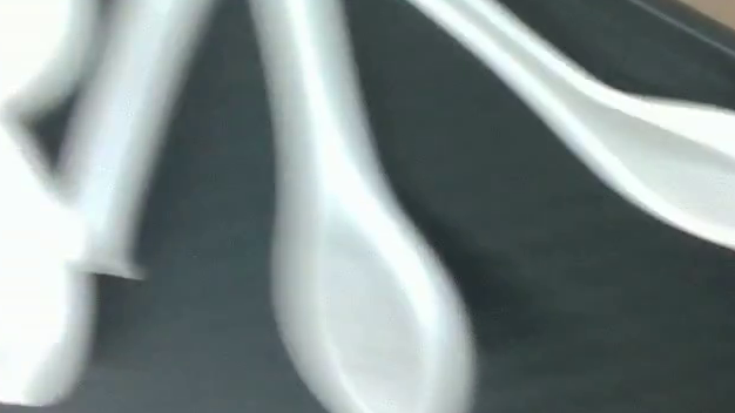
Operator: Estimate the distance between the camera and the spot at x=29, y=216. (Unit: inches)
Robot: 12.0
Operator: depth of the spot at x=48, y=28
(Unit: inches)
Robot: 11.9
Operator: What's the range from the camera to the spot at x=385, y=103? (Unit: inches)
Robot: 11.3
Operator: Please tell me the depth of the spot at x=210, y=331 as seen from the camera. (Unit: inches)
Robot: 11.9
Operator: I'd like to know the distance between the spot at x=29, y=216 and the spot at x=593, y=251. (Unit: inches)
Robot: 6.1
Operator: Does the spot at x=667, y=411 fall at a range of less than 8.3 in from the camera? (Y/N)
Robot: N
